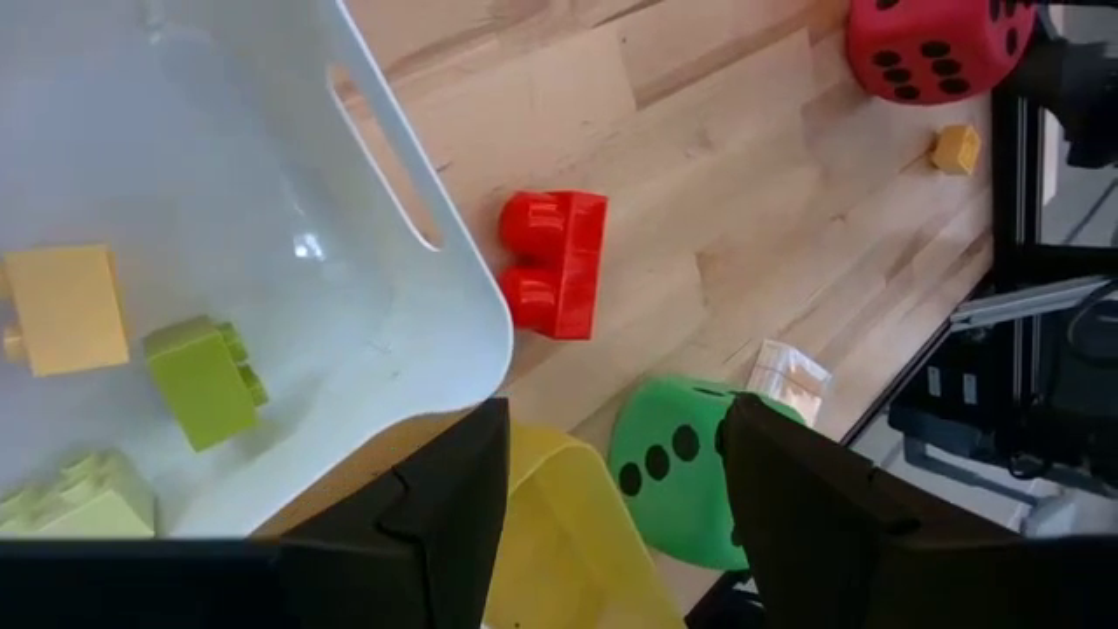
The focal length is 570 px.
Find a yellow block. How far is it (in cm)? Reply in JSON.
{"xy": [65, 306], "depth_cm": 14.5}
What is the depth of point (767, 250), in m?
0.37
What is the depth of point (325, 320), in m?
0.21
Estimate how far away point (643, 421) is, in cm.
29.4
